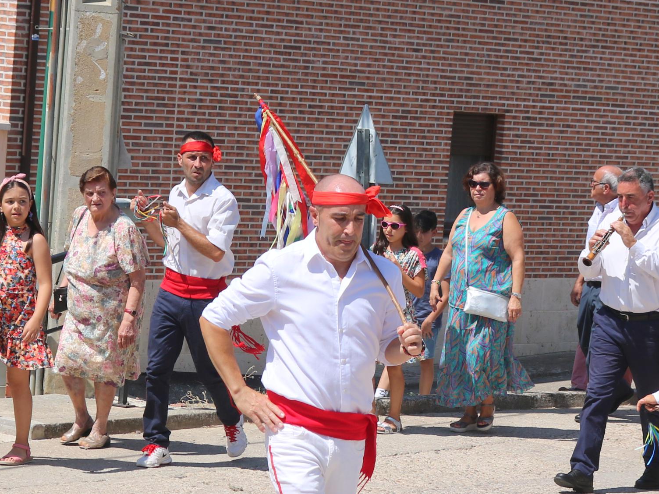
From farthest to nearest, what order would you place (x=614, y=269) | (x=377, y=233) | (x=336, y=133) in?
(x=336, y=133) → (x=377, y=233) → (x=614, y=269)

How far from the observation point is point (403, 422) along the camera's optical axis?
1415 centimetres

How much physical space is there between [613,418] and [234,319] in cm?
837

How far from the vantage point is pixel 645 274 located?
434 inches

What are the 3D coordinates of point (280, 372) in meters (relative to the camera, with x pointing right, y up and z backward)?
(-0.18, -0.45, -6.52)

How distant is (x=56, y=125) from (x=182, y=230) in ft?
10.3

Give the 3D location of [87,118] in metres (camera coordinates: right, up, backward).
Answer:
(-1.84, 0.97, -13.99)

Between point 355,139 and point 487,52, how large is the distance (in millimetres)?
4919

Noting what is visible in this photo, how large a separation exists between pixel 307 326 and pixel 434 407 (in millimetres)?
8558

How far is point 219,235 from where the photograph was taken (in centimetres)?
1153

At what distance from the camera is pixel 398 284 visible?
681 centimetres

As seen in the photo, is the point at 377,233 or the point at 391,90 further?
the point at 391,90

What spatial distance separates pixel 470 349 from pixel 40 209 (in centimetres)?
355

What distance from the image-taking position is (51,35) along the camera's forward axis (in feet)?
46.9

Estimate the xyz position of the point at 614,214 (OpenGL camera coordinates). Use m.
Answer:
(1.81, 0.21, -11.53)

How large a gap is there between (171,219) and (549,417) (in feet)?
16.1

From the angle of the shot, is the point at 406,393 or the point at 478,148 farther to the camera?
the point at 478,148

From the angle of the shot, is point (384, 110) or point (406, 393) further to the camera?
point (384, 110)

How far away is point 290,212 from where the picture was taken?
875 cm

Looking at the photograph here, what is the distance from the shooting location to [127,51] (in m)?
16.7

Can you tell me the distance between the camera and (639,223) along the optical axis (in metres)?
11.0

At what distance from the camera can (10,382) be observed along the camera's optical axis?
1142 cm

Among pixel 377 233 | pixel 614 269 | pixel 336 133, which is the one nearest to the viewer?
pixel 614 269
